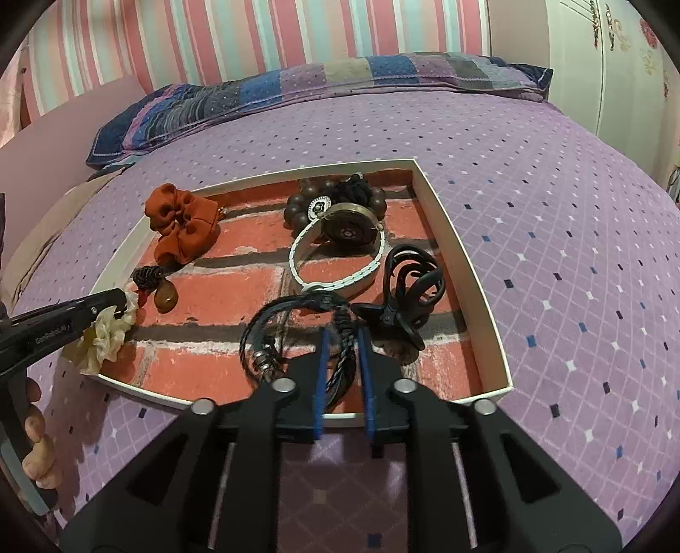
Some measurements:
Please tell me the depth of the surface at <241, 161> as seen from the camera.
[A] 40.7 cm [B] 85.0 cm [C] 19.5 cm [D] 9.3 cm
[A]
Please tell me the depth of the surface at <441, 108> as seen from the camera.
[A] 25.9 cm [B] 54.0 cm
[B]
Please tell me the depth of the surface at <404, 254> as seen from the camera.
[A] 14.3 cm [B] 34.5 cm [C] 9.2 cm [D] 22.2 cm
[A]
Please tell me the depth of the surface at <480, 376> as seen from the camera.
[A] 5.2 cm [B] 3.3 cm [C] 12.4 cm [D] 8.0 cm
[C]
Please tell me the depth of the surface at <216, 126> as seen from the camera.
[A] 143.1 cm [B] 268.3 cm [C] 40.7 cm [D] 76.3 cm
[D]
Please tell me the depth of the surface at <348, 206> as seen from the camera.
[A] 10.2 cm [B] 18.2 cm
[B]
